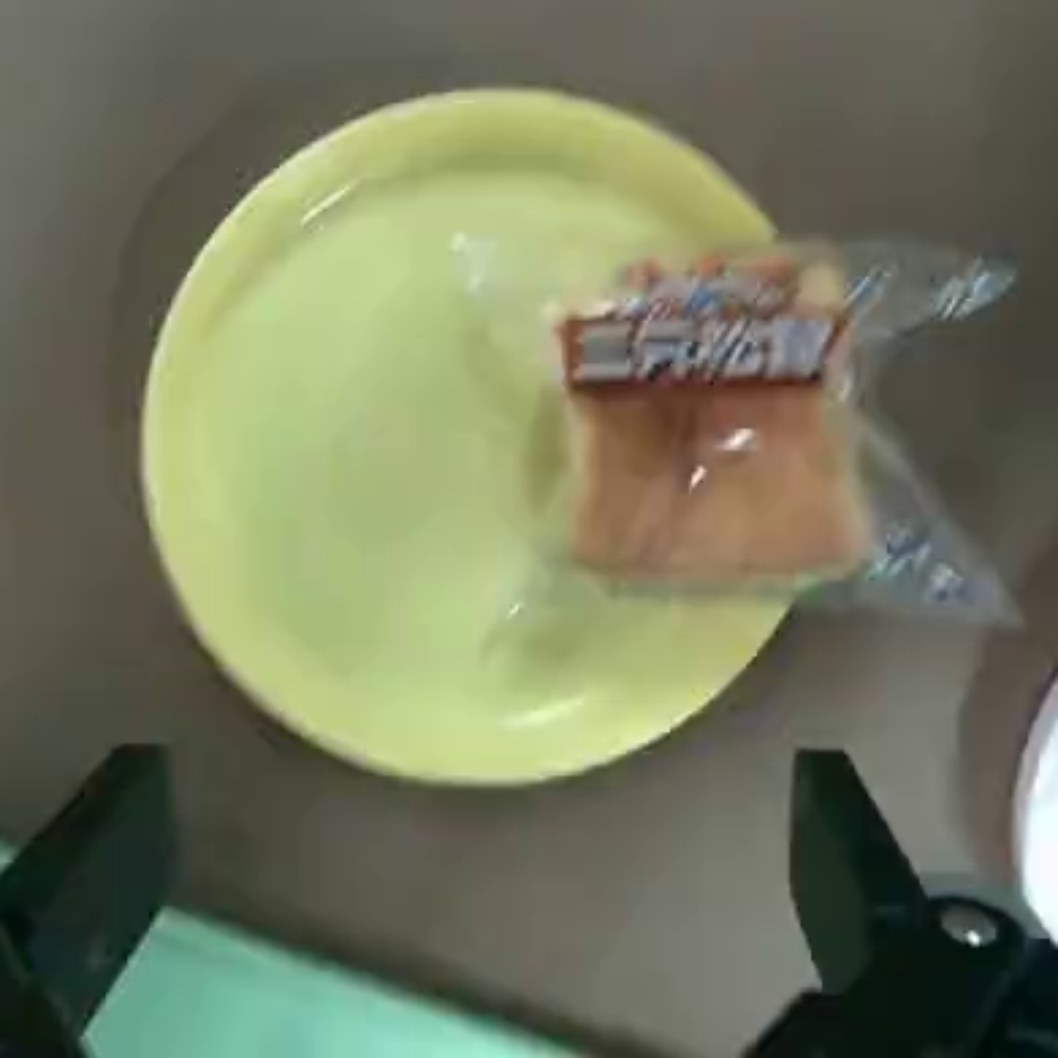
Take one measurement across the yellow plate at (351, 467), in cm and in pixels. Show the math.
Actual size ≈ 18.3 cm
Opposite edges: (452, 96), (467, 782)
Size in pixels = sqrt((467 - 452)^2 + (782 - 96)^2) = 686 px
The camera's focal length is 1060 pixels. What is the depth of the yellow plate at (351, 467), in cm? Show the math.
Depth = focal length * actual size / size in pixels = 1060 * 18.3 / 686 = 28.3 cm
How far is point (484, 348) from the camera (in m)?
0.292
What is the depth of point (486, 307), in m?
0.290
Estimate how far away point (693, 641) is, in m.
0.303
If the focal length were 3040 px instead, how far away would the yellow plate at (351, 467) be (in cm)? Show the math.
Depth = focal length * actual size / size in pixels = 3040 * 18.3 / 686 = 81.1 cm
